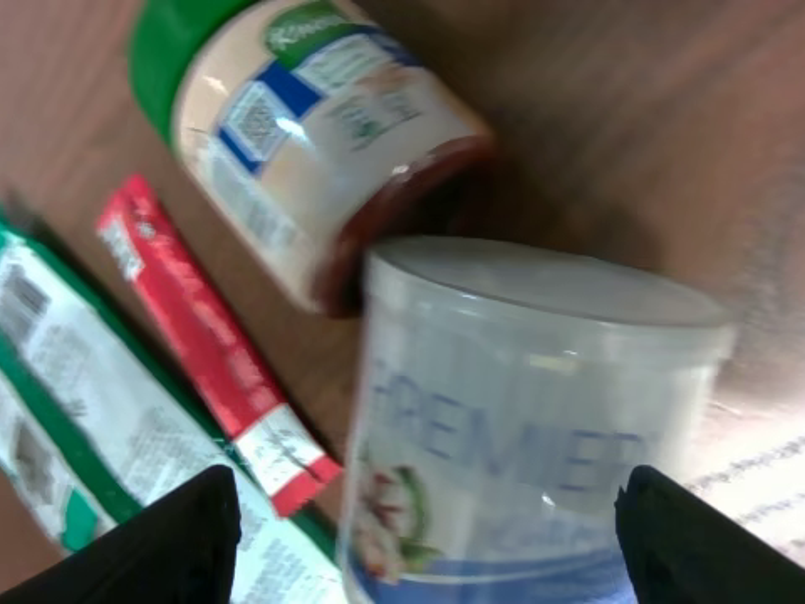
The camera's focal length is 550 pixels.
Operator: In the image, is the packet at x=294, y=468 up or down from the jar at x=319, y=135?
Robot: down
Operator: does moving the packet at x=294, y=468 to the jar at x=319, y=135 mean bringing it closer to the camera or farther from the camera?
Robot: closer
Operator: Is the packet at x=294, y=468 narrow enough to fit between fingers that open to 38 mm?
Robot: yes
